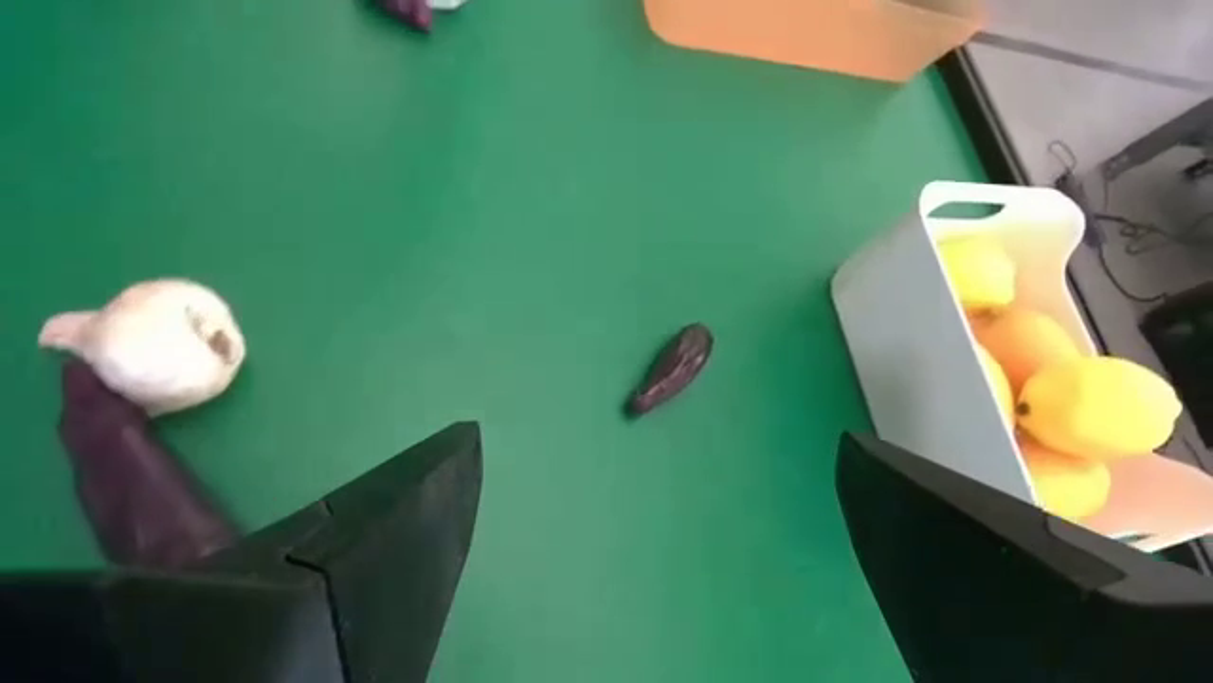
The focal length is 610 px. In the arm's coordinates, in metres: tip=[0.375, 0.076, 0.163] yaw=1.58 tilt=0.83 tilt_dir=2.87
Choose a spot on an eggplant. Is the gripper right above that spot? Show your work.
Eggplant: pixel (129, 475)
Going straight down, the gripper lands at: (521, 547)
Offset right in the image ≈ -0.134 m
Offset up in the image ≈ 0.014 m
Image right, in the arm's axes = (cos(yaw), sin(yaw)) = (cos(1.58), sin(1.58)) = (-0.009, 1.000)
Image up, in the arm's axes = (-sin(yaw), cos(yaw)) = (-1.000, -0.009)
Move = offset right * image right + offset up * image up = -0.134 * (-0.009, 1.000) + 0.014 * (-1.000, -0.009) = (-0.013, -0.134) m
New position = tip + move = (0.375, 0.076) + (-0.013, -0.134) = (0.362, -0.058) m
Distance to move = sqrt((-0.013)^2 + (-0.134)^2) = 0.135 m
Lined up (within 0.02 m)? 0.135 >= 0.02, so no
